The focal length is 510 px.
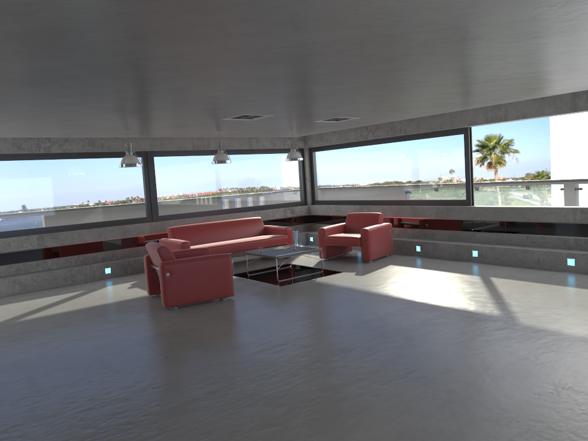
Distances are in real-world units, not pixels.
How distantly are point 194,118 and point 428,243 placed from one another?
5258 millimetres

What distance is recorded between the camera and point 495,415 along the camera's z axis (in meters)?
3.52

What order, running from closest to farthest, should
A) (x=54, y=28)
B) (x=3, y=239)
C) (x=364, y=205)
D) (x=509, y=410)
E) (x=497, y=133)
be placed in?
(x=54, y=28) < (x=509, y=410) < (x=3, y=239) < (x=364, y=205) < (x=497, y=133)

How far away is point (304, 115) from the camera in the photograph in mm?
7696

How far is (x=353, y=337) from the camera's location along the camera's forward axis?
17.6ft

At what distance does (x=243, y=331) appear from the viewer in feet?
19.2

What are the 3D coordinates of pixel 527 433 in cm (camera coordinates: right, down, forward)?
(149, 136, 326)

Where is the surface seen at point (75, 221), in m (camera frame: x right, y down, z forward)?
(-4.25, 0.03, 9.90)

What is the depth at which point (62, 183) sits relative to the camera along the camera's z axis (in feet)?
31.9

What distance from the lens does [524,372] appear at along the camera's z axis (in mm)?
4214

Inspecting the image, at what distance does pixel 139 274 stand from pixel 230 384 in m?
6.32

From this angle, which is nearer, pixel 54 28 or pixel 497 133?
pixel 54 28

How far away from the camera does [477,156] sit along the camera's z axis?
24.8 m

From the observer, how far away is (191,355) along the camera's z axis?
514 cm

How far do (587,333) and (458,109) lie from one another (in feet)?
14.0

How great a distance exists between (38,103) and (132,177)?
5.44m

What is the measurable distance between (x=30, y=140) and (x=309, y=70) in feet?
22.5

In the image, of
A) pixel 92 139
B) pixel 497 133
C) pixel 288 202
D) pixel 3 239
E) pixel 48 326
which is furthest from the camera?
pixel 497 133

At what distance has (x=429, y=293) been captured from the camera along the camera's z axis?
23.2 ft

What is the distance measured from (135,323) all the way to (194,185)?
5404 mm

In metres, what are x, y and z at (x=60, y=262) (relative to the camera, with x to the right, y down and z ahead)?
(-4.42, 0.80, 9.61)

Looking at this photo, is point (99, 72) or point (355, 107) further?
point (355, 107)

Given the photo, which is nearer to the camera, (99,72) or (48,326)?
(99,72)
